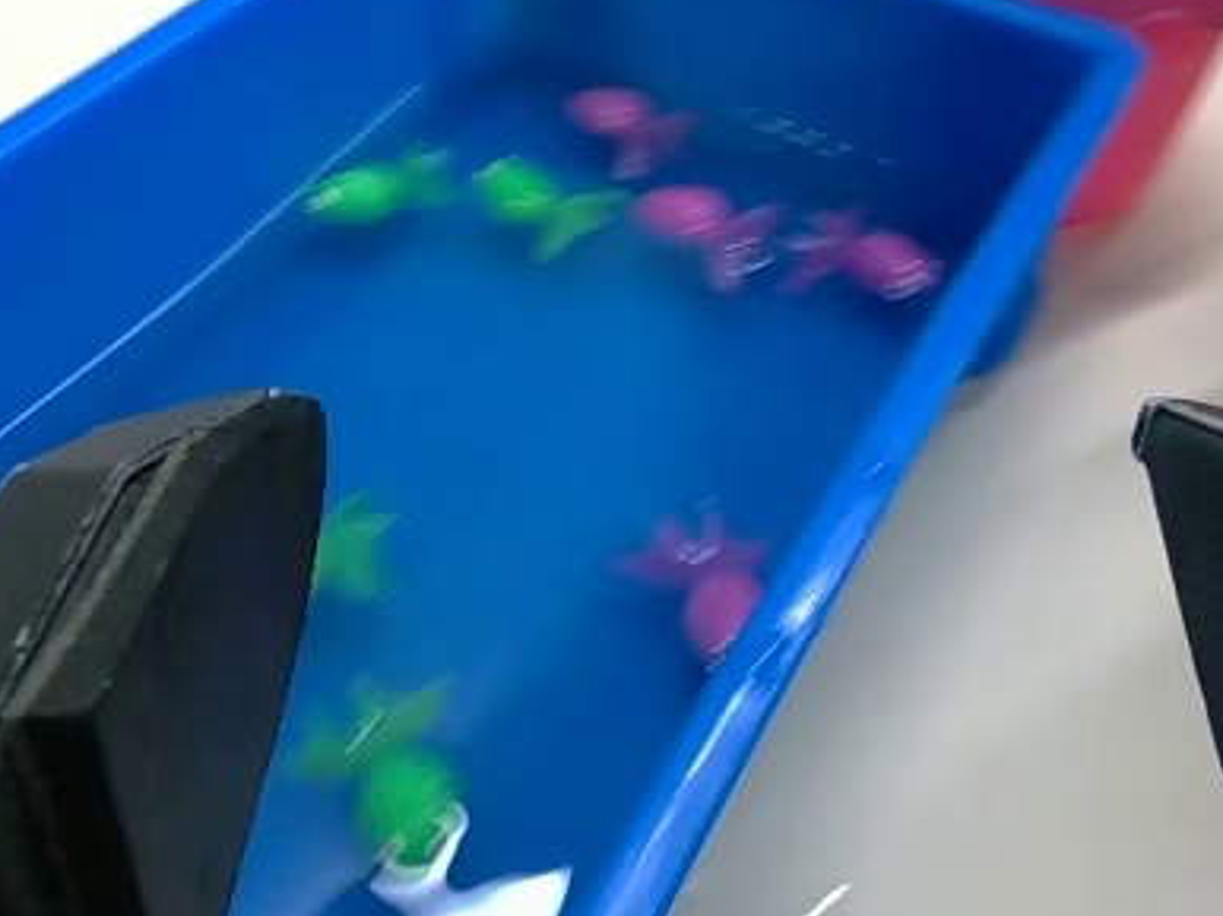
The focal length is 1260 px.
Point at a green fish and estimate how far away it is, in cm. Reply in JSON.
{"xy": [524, 194], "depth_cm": 34.5}
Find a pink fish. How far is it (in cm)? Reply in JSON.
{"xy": [692, 217], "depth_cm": 34.4}
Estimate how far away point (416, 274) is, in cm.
32.5
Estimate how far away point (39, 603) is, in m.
0.06
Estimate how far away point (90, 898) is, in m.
0.06
